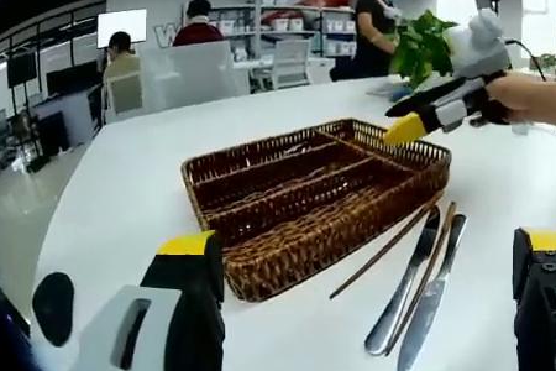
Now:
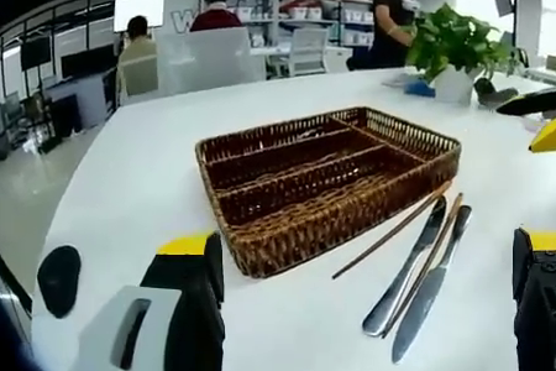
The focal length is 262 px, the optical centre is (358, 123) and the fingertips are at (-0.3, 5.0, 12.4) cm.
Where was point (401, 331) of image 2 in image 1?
[404, 347]
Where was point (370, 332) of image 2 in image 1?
[372, 350]
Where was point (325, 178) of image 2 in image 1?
[315, 195]
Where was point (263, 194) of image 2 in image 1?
[253, 214]
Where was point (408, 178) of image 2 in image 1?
[399, 191]
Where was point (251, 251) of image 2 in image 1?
[244, 275]
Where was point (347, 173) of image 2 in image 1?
[337, 188]
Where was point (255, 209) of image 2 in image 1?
[245, 230]
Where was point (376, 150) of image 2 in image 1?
[364, 163]
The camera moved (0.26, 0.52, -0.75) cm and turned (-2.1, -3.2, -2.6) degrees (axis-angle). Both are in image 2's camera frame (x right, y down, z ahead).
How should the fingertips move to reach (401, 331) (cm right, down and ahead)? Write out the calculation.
Match in image 1: (404, 347)
Lens distortion: too large to triangulate
Depth by eye ≈ 15.7 cm
Right of the camera ≈ 3.4 cm
Down from the camera ≈ 16.4 cm
From the fingertips = (right, down, depth) - fingertips = (3.4, 16.4, 15.7) - (-0.3, 5.0, 12.4) = (3.7, 11.4, 3.3) cm
Between the fingers? no
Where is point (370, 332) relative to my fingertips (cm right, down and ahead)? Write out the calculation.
Match in image 1: (372, 350)
Lens distortion: too large to triangulate
Depth by eye ≈ 15.7 cm
Right of the camera ≈ 0.9 cm
Down from the camera ≈ 16.3 cm
From the fingertips = (right, down, depth) - fingertips = (0.9, 16.3, 15.7) - (-0.3, 5.0, 12.4) = (1.2, 11.3, 3.3) cm
Between the fingers? no
